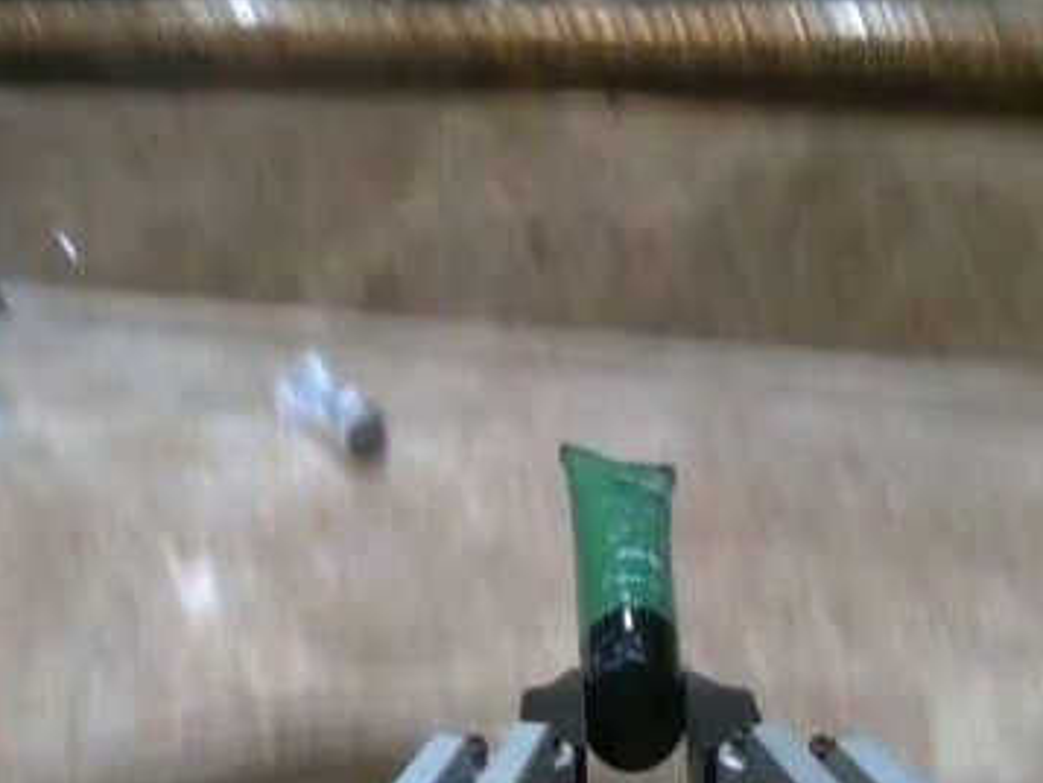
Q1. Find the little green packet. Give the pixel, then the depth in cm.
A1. (620, 539), 23 cm

